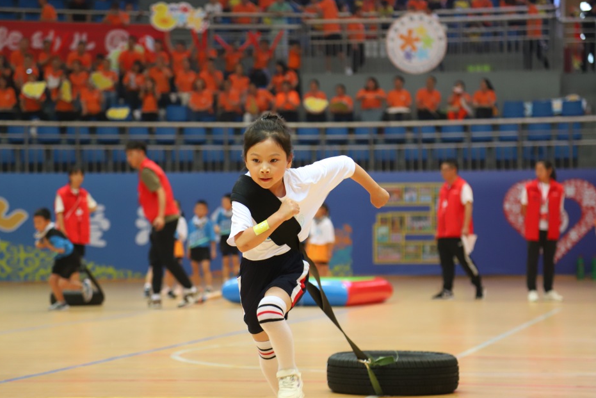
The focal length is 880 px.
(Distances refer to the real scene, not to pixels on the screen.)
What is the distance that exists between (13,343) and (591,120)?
13098mm

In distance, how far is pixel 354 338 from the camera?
847 centimetres

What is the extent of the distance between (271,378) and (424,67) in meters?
16.3

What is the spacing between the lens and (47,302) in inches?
535

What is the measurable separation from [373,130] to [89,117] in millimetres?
6254

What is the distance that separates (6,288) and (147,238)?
2971 mm

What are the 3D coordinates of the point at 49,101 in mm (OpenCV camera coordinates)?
(-5650, -2213, 19933)

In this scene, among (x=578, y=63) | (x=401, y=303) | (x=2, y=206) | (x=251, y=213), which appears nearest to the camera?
(x=251, y=213)

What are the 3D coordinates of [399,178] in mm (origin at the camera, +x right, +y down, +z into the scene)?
(2116, -426, 18251)

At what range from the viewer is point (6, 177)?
17904 mm

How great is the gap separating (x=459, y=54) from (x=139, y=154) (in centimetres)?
1265

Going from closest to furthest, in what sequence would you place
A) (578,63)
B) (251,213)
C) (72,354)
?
(251,213) < (72,354) < (578,63)

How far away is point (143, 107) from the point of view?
1956 cm

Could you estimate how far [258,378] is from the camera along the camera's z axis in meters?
6.12

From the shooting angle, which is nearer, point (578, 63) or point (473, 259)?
point (473, 259)

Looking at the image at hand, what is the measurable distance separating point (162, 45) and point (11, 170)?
5.41m

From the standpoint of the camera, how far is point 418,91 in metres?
20.0

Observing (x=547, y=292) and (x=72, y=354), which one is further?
(x=547, y=292)

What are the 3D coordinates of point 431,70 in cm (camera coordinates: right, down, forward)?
(324, -313, 2135)

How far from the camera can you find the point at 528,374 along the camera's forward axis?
6151mm

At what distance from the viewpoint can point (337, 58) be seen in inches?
872

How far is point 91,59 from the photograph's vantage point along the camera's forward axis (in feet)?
70.9
